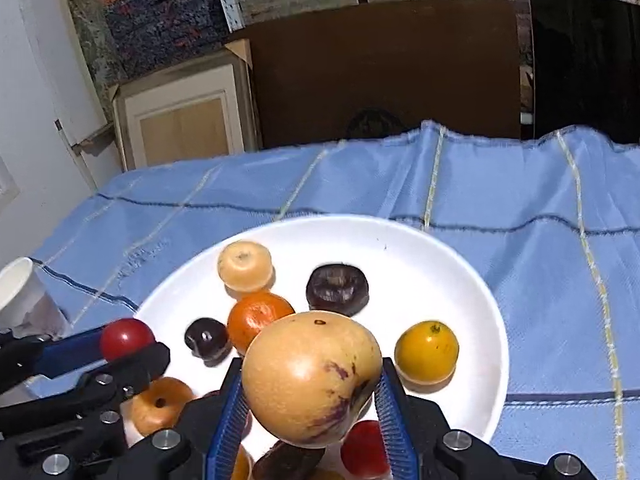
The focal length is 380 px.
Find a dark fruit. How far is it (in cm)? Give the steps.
Location: (336, 287)
Edges: (307, 282), (368, 294)
Span in the image = sqrt((368 - 307)^2 + (294 - 282)^2) = 62 px
Actual span: about 4.2 cm
Depth = focal length * actual span / span in the image = 380 * 4.2 / 62 = 25.7 cm
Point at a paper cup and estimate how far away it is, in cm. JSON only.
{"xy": [13, 301], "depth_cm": 25.3}
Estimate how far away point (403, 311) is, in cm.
25.6
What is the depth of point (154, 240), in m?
0.41
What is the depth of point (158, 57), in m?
1.24
